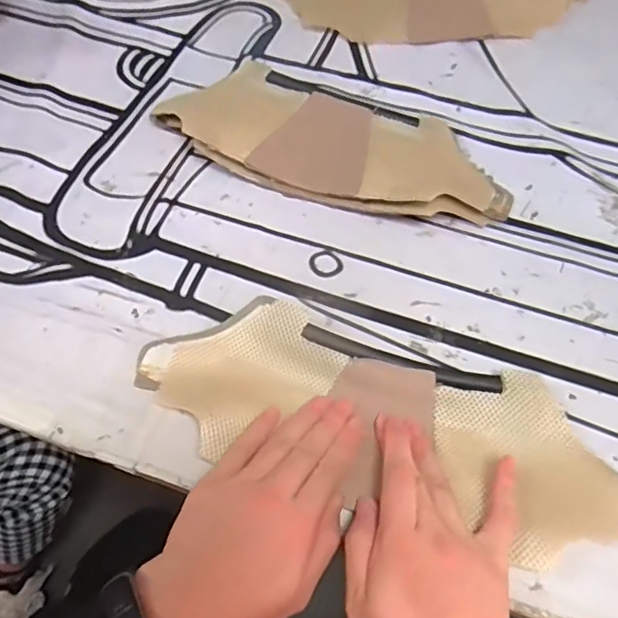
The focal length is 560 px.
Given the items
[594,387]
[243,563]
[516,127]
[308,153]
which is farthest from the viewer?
[516,127]

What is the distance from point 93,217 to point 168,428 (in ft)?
0.740

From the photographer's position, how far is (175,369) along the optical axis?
17.16 inches

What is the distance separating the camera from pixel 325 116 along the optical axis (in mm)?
562

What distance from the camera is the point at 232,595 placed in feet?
1.084

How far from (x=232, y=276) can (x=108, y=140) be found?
8.61 inches

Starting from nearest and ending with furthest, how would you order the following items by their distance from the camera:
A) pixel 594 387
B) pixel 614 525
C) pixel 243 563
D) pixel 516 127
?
pixel 243 563 → pixel 614 525 → pixel 594 387 → pixel 516 127

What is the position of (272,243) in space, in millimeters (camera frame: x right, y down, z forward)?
(-33, -60, 519)

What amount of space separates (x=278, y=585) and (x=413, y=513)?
0.304 feet

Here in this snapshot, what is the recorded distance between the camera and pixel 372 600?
0.333m

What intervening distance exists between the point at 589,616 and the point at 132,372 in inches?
14.26

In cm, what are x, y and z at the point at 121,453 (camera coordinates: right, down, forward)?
(-13.6, 10.5, 40.8)

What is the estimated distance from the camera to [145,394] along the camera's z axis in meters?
0.429

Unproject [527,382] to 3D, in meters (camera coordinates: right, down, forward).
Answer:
(0.169, 0.057, 0.438)

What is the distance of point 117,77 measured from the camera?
0.622 meters

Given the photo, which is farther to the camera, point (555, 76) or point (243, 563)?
point (555, 76)

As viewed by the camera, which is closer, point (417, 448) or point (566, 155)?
point (417, 448)

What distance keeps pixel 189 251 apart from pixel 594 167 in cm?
42.0

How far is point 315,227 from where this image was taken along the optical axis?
21.09 inches

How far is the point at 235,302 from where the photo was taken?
0.484 meters

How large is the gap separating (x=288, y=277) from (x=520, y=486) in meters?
0.250

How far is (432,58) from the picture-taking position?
66.3cm

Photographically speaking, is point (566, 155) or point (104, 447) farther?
point (566, 155)
